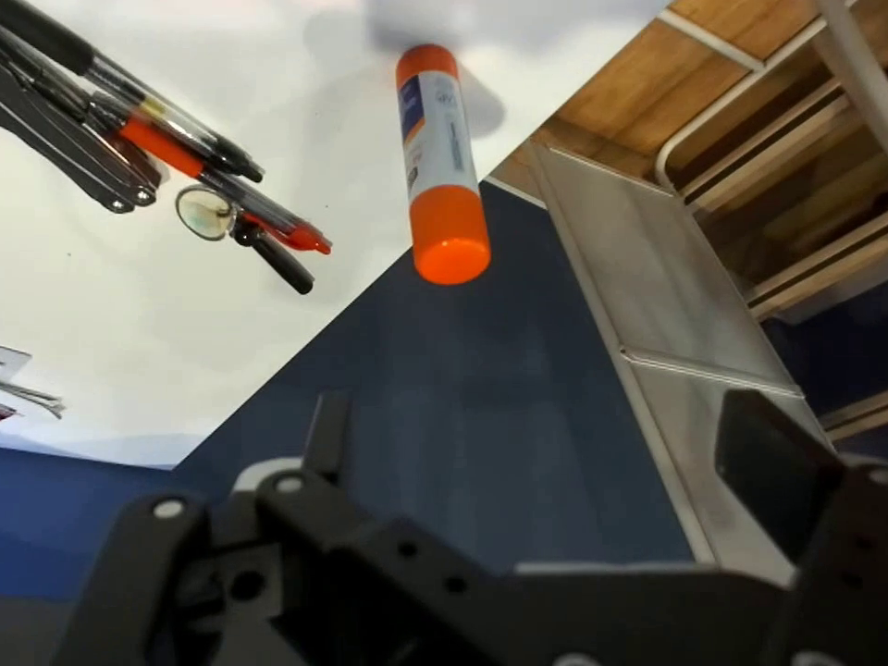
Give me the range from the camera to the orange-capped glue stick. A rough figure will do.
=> 0.23 m
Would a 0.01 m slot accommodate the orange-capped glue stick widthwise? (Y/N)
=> N
